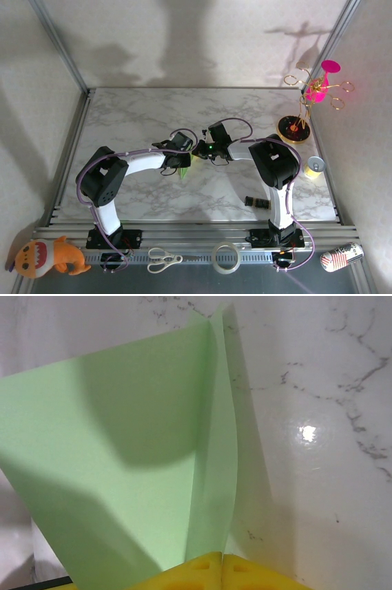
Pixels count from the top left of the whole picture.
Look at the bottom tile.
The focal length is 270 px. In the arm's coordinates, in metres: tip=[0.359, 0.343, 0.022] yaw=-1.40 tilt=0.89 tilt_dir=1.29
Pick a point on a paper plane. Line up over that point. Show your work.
Paper plane: at (124, 475)
Where the gripper would land: (238, 561)
Gap right in the picture ~ -0.032 m
Gap up in the picture ~ 0.031 m
Picture right, in the arm's axes = (cos(yaw), sin(yaw)) = (cos(-1.40), sin(-1.40)) = (0.170, -0.985)
Picture up, in the arm's axes = (-sin(yaw), cos(yaw)) = (0.985, 0.170)
Move = gap right * picture right + gap up * picture up = -0.032 * (0.170, -0.985) + 0.031 * (0.985, 0.170) = (0.025, 0.037) m
Goal = tip + move = (0.359, 0.343) + (0.025, 0.037) = (0.384, 0.380) m
Distance to move = sqrt(0.025**2 + 0.037**2) = 0.045 m
Already lined up (within 0.02 m)? 0.045 >= 0.02, so no
